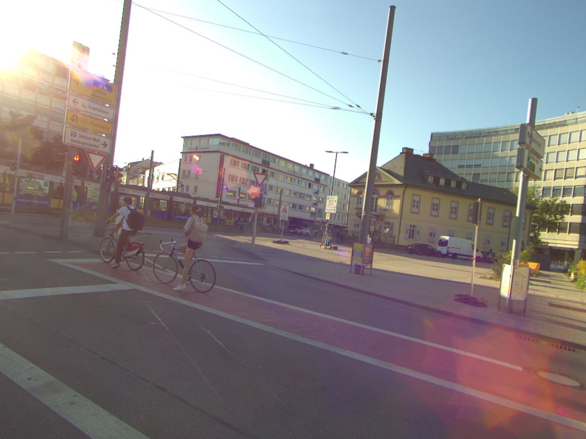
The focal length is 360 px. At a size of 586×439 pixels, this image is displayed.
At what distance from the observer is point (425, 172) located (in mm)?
54932

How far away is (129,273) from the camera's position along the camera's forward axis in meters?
8.52

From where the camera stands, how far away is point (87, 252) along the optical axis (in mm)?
10995

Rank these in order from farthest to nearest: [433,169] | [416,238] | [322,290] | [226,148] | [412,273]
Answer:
[226,148]
[433,169]
[416,238]
[412,273]
[322,290]

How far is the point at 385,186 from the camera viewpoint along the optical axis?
52806 millimetres

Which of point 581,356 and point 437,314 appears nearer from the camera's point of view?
point 581,356

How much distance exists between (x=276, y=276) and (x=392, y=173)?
1825 inches

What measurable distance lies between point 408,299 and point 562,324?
3.67 metres

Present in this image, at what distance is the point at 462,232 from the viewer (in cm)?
5526

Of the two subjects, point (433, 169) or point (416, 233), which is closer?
point (416, 233)

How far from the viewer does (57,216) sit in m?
24.9

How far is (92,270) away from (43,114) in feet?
171

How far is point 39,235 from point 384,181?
46525 millimetres

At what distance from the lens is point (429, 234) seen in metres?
53.0

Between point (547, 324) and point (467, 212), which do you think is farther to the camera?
point (467, 212)

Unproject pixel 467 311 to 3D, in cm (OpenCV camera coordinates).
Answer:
(461, 234, 968)

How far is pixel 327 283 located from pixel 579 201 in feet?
240

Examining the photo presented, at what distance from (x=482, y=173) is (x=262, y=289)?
3341 inches

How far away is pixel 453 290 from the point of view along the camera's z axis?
518 inches

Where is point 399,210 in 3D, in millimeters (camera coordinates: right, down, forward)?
(14873, -1218, 51098)

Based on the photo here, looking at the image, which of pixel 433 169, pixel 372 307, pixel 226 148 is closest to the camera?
pixel 372 307

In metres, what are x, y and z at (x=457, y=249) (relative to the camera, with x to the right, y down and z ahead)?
(19.67, 3.48, 43.96)

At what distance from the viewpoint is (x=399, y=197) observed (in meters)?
51.3
